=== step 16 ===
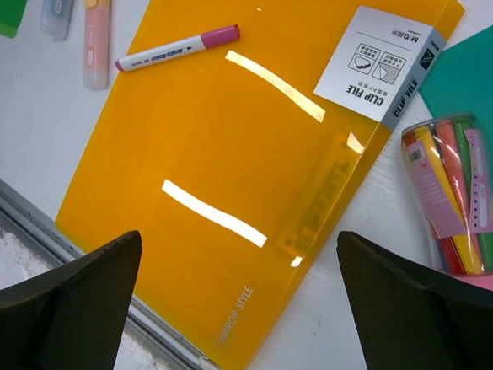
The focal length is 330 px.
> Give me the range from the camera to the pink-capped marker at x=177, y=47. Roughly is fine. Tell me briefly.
About 11 in.
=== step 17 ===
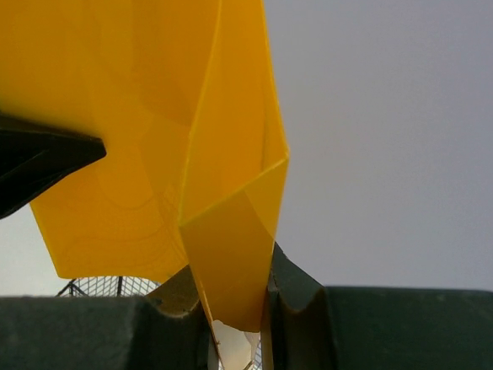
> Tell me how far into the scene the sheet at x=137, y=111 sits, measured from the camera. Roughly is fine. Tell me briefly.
Around 8 in.
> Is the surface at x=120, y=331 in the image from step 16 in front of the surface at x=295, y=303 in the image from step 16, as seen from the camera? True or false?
true
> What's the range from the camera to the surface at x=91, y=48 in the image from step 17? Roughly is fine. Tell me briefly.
Looks like 7 in.
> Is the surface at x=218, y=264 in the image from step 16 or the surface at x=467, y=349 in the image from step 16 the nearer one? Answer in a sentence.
The surface at x=467, y=349 in the image from step 16 is closer.
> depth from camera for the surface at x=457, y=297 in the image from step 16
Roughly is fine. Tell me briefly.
Somewhere near 3 in.
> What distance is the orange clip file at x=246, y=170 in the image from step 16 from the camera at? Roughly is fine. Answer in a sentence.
I'd say 10 in.
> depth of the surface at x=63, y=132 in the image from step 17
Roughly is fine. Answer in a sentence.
I'd say 7 in.
